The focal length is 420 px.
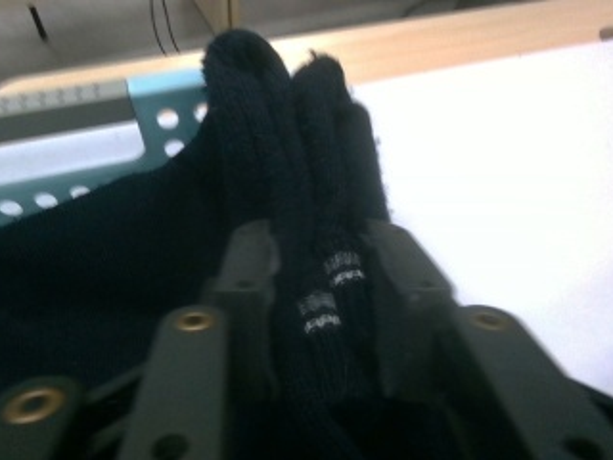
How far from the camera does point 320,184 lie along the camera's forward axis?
0.121m

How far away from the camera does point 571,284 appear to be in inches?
8.84

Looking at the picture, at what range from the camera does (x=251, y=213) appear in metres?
0.126

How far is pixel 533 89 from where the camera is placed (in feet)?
1.048

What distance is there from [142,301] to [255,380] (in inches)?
4.15

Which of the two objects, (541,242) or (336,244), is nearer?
(336,244)

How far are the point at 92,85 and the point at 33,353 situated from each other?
0.347 ft

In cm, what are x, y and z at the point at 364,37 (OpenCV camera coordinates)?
(5.2, -17.2, 37.5)

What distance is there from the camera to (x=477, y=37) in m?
0.392

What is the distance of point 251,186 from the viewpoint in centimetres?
12.3

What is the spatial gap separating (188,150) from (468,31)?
13.48 inches

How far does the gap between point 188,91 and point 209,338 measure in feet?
0.395

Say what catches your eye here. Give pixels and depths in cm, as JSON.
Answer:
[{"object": "dark knitted socks", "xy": [294, 173], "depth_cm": 11.8}]

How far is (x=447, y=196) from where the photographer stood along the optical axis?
0.251 meters

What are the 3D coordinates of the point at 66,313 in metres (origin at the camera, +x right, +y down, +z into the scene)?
(-0.098, 0.034, 0.162)

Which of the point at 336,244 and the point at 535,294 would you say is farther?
the point at 535,294

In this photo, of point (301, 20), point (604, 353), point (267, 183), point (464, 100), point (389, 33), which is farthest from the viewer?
point (301, 20)

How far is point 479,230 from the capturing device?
0.239 m
